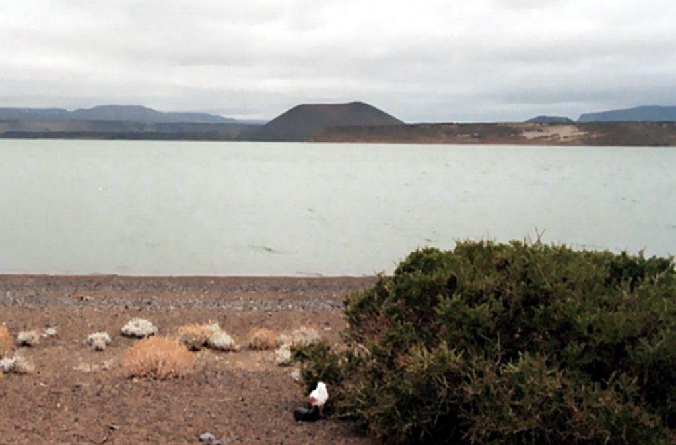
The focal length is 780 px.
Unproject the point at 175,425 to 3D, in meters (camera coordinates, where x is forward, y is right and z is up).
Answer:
(5.78, -1.20, -1.50)

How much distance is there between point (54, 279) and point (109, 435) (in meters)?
14.7

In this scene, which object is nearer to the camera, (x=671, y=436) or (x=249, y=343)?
(x=671, y=436)

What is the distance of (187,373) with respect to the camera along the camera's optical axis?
7.53m

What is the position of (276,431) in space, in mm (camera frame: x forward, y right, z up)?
(5695, -444, -1522)

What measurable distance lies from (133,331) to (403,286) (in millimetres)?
5959

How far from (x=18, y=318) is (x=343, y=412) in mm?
7622

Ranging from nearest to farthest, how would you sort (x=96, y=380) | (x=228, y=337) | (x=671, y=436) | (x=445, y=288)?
(x=671, y=436), (x=445, y=288), (x=96, y=380), (x=228, y=337)

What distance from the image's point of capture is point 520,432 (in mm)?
4781

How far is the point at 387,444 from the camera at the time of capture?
5301 millimetres

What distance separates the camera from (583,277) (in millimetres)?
5375

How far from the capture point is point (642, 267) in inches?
228

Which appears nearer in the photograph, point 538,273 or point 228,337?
point 538,273

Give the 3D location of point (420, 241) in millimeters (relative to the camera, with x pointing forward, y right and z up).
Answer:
(33469, 3541, -818)

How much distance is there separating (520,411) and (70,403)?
11.9 feet

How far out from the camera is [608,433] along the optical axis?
4.59 m

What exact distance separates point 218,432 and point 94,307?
26.8 ft

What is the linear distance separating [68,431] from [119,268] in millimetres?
19414

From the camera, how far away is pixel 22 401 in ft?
20.8

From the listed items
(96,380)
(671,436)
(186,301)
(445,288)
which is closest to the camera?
(671,436)

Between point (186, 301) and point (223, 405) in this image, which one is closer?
point (223, 405)

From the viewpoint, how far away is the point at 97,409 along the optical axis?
6172 mm

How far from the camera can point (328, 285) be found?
736 inches
